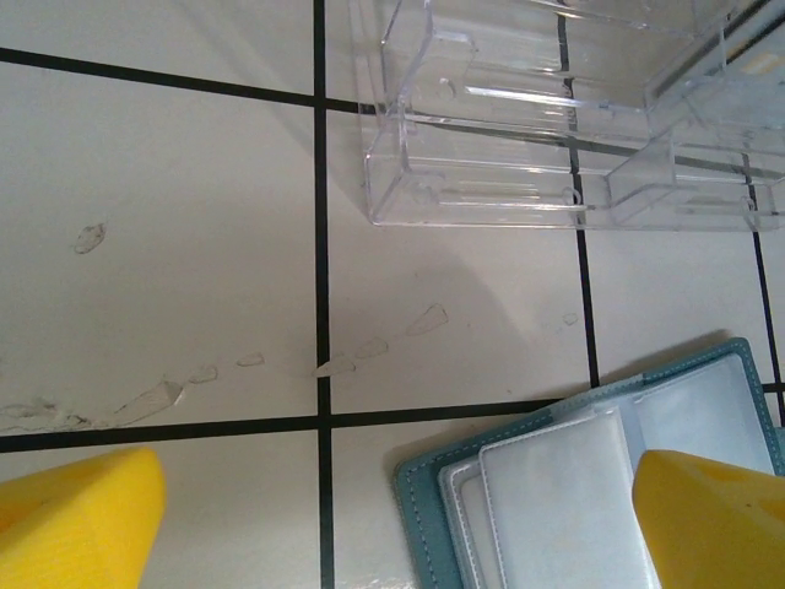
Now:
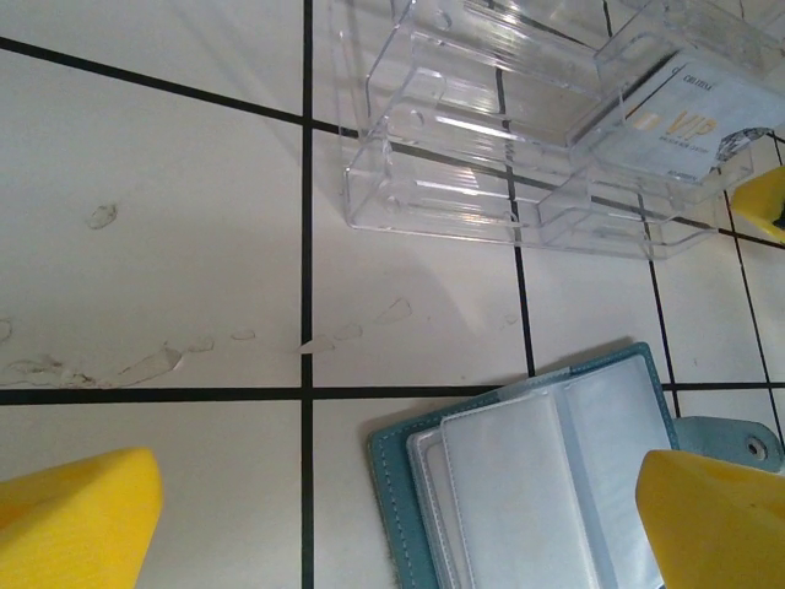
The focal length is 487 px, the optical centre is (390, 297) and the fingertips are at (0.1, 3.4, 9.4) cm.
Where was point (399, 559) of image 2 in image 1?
out of view
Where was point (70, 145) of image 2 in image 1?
[50, 160]
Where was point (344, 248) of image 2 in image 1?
[366, 250]
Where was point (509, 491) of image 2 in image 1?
[561, 527]
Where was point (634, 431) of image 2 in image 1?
[724, 446]
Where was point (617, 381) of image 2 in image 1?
[704, 387]
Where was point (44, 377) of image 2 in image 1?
[37, 421]
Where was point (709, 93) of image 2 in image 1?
out of view
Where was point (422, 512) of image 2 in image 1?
[456, 553]
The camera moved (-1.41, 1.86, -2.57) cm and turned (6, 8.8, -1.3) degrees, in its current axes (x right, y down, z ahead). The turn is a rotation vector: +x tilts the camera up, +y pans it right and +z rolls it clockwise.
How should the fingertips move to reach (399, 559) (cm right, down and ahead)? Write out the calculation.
Same point in image 1: out of view, so can't triangulate
Depth by eye ≈ 15.6 cm
Right of the camera = (x − centre x) × depth ÷ focal length = (399 − 390) × 15.6 ÷ 487 = 0.3 cm
Down from the camera = (y − centre y) × depth ÷ focal length = (559 − 297) × 15.6 ÷ 487 = 8.4 cm
From the fingertips = (right, down, depth) − fingertips = (0.3, 8.4, 15.6) − (0.1, 3.4, 9.4) = (0.2, 5.0, 6.2) cm
Between the fingers? no
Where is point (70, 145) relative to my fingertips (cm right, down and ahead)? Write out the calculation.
Same point in image 1: (50, 160)
Lens distortion: small
Without the rotation = (50, 160) rotated by (-6, -8.8, 1.3) degrees = (-61, 190)
Disparity in x = -61 − 70 = -131 px
Pixels from centre = -61 − 390 = -451 px
Depth = (focal length × move right − pixels from centre × move ahead) ÷ disparity = (487 × (-1.41) − (-451) × (-2.57)) ÷ (-131) = (-686.67 − 1159.07) ÷ (-131) = -1845.74 ÷ (-131) = 14.1 cm
Right of the camera ≈ -9.4 cm
Down from the camera ≈ -4.5 cm
From the fingertips = (right, down, depth) − fingertips = (-9.4, -4.5, 14.1) − (0.1, 3.4, 9.4) = (-9.5, -7.9, 4.7) cm
Between the fingers? no
